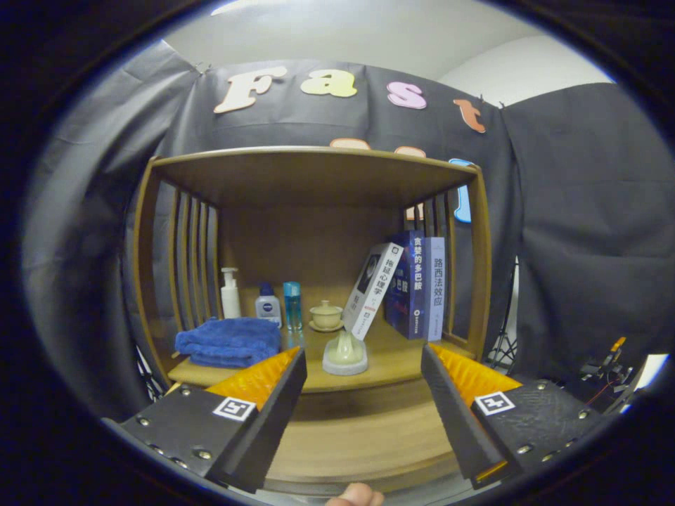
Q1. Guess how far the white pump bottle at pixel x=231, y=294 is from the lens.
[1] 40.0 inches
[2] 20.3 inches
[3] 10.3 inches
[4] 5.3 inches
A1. 2

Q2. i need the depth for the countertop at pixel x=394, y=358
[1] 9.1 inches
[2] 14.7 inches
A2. 2

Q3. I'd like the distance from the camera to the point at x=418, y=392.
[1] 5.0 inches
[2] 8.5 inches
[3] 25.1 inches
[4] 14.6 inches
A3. 4

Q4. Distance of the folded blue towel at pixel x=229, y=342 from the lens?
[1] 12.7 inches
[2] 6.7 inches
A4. 1

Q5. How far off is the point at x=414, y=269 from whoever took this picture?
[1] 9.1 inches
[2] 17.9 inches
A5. 2

